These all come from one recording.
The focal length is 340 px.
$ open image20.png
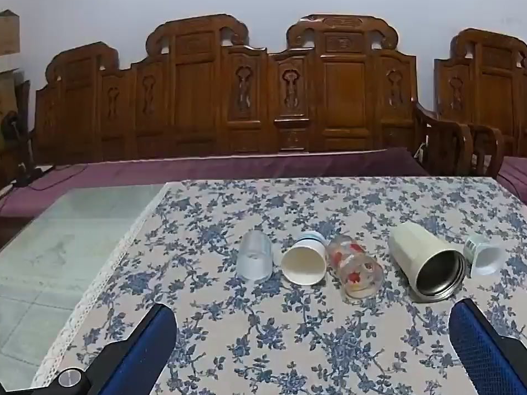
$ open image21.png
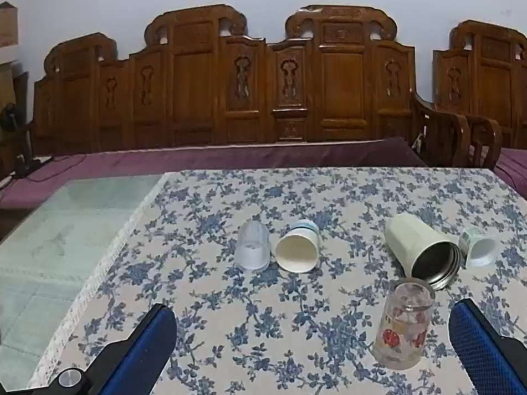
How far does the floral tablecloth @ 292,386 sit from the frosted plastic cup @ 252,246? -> ~24.2 cm
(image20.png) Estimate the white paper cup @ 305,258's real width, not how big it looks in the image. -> ~7.2 cm
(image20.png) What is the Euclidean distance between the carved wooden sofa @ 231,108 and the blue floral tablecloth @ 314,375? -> ~137.0 cm
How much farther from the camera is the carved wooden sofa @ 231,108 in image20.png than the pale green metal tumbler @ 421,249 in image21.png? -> 103.9 cm
